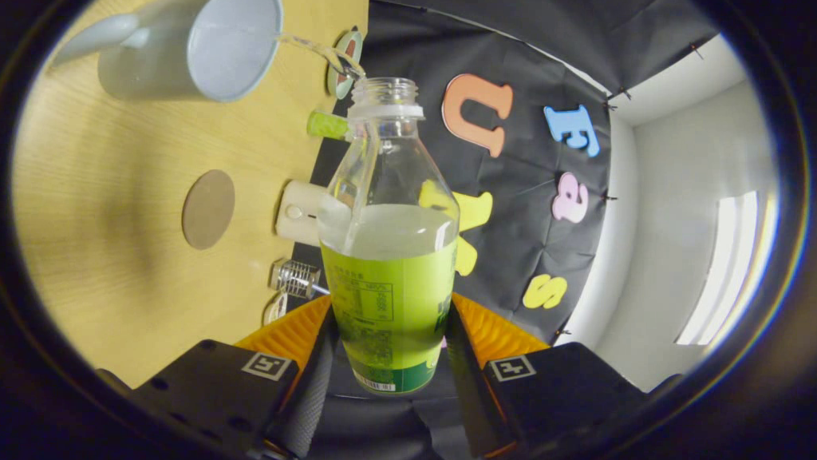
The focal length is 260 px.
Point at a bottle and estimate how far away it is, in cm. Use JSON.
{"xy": [390, 209], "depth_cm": 9.3}
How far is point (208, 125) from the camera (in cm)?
23.6
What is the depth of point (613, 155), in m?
1.039
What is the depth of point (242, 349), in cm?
6.2
